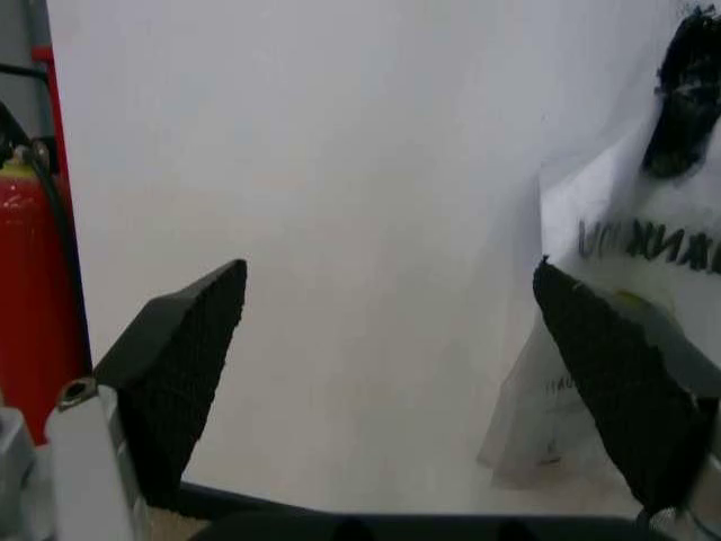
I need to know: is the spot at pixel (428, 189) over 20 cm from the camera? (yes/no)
Yes

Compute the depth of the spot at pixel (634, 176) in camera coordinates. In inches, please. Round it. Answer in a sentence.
The z-distance from the camera to the spot at pixel (634, 176) is 16 in.

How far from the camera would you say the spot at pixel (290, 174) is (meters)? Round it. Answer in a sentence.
Relative to the camera, the spot at pixel (290, 174) sits at a depth of 0.49 m.

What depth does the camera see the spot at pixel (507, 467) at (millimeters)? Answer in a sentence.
Along the camera's viewing axis, the spot at pixel (507, 467) is 443 mm out.

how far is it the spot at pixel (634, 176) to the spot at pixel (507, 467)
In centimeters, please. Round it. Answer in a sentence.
Measured point to point, the spot at pixel (634, 176) and the spot at pixel (507, 467) are 30 cm apart.

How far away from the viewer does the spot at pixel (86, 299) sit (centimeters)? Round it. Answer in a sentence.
Looking through the camera, the spot at pixel (86, 299) is about 57 cm away.

